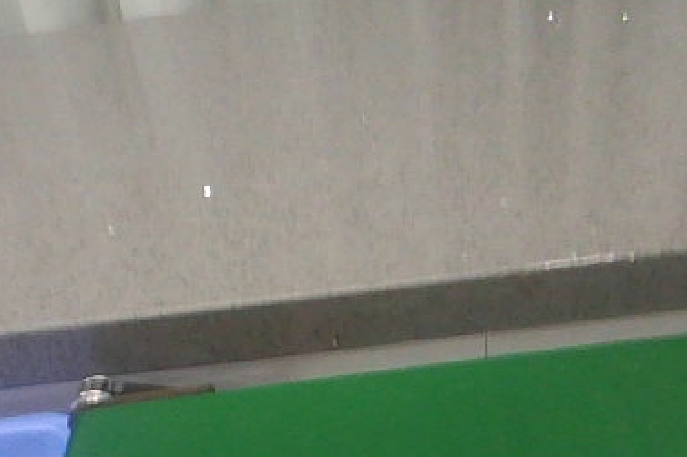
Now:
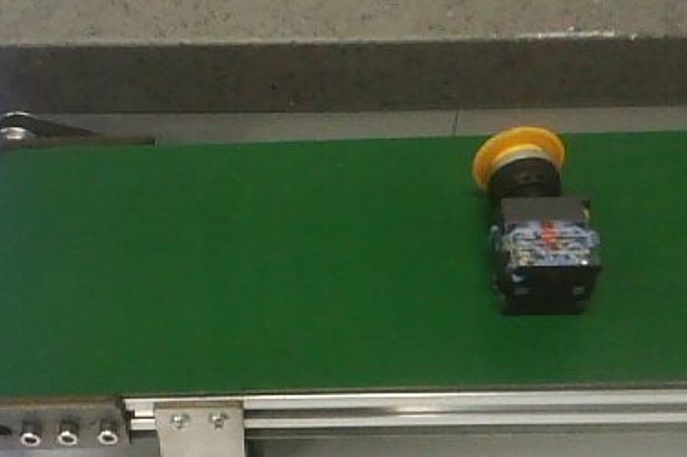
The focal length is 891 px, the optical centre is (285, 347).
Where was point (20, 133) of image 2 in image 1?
[98, 394]
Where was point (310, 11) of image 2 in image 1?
[342, 266]
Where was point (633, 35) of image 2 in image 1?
[631, 255]
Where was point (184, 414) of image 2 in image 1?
out of view
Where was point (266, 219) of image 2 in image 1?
[319, 448]
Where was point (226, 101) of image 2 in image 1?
[276, 348]
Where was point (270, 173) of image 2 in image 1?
[319, 407]
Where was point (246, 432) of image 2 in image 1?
out of view
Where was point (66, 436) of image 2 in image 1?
out of view
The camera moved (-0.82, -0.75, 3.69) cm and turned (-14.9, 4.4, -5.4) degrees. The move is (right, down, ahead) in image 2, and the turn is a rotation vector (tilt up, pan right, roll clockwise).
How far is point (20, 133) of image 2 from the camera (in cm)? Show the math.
In image 1: (98, 394)
Lens distortion: small
With the camera's turn undone = (98, 394) rotated by (14.9, -4.4, 5.4) degrees = (27, 136)
Parallax in x = 27 - 20 = 7 px, too small to triangulate
Depth by eye ~ 43.3 cm
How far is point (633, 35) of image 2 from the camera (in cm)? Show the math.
In image 1: (631, 255)
Lens distortion: small
With the camera's turn undone = (631, 255) rotated by (14.9, -4.4, 5.4) degrees = (590, 47)
Parallax in x = 590 - 633 = -43 px
Pixels from centre = 590 - 285 = 305 px
Depth = (focal length * move right - pixels from centre * move ahead) / parallax = (891 * (-0.82) - 305 * 3.69) / (-43) = (-730.62 - 1125.45) / (-43) = -1856.07 / (-43) = 43.2 cm
